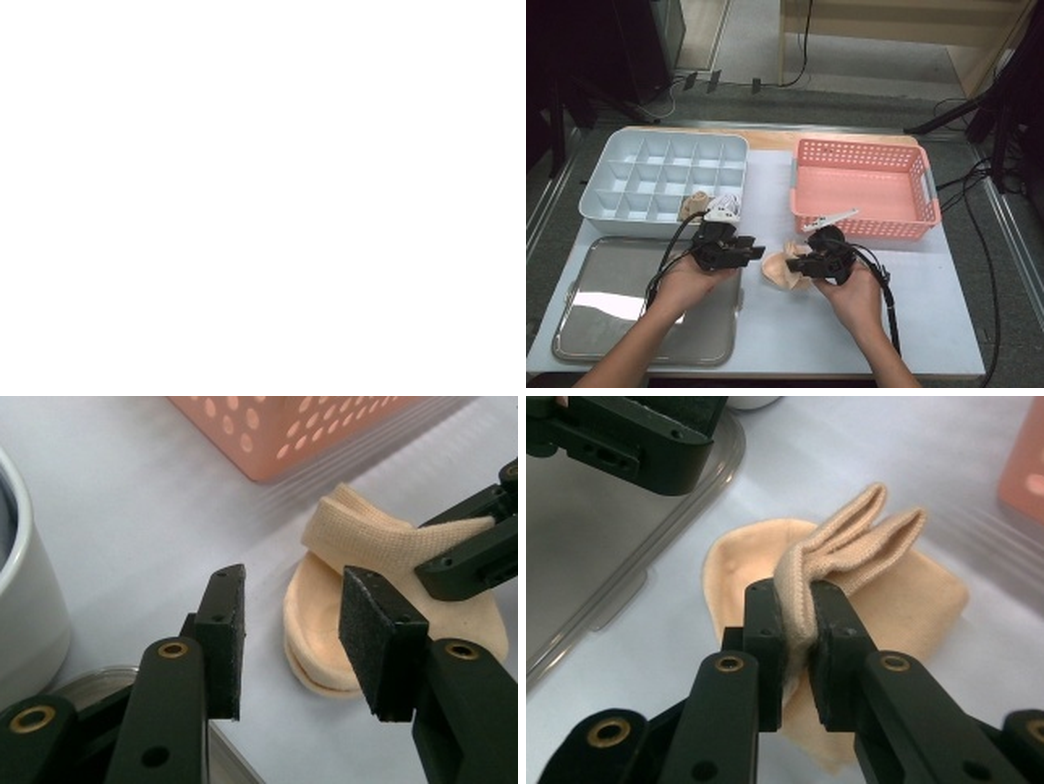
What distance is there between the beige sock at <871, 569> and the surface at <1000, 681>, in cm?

roughly 7.6 centimeters

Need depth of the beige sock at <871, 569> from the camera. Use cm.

roughly 9.6 centimeters

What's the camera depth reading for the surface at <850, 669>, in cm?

roughly 7.5 centimeters

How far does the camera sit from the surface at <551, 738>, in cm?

roughly 16.8 centimeters

